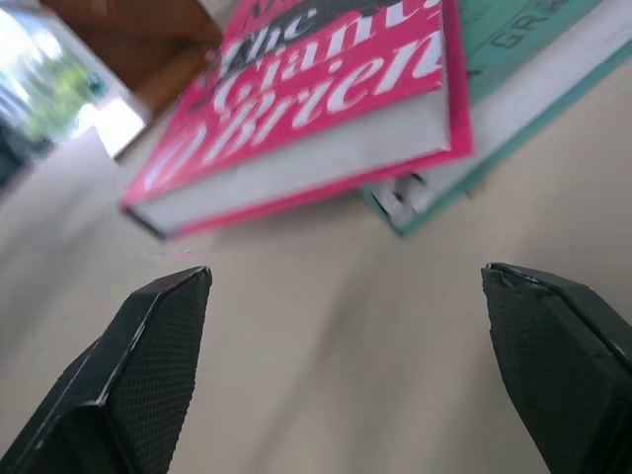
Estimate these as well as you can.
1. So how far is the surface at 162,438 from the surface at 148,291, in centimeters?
2.7 cm
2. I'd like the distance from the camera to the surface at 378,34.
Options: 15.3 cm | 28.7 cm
15.3 cm
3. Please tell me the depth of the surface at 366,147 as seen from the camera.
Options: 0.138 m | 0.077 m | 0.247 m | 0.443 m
0.138 m
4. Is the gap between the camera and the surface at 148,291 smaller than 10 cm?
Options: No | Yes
Yes
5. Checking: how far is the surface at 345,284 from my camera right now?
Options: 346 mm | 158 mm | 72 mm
158 mm
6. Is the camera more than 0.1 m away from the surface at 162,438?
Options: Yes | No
No
